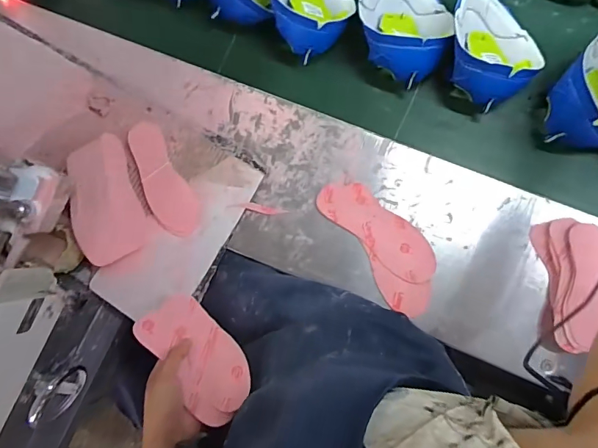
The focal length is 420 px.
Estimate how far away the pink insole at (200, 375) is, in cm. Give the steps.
Edges: (150, 311), (229, 420)
True size ≈ 17.3 cm
Size in pixels = √((229 − 150)² + (420 − 311)²) = 135 px
Distance from the camera = focal length × true size ÷ size in pixels = 420 × 17.3 ÷ 135 = 53.8 cm
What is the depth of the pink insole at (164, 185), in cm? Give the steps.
Edges: (131, 127), (190, 234)
True size ≈ 18.3 cm
Size in pixels = √((190 − 131)² + (234 − 127)²) = 122 px
Distance from the camera = focal length × true size ÷ size in pixels = 420 × 18.3 ÷ 122 = 63.0 cm
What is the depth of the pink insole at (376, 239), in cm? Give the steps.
Edges: (323, 187), (432, 276)
True size ≈ 20.2 cm
Size in pixels = √((432 − 323)² + (276 − 187)²) = 141 px
Distance from the camera = focal length × true size ÷ size in pixels = 420 × 20.2 ÷ 141 = 60.2 cm
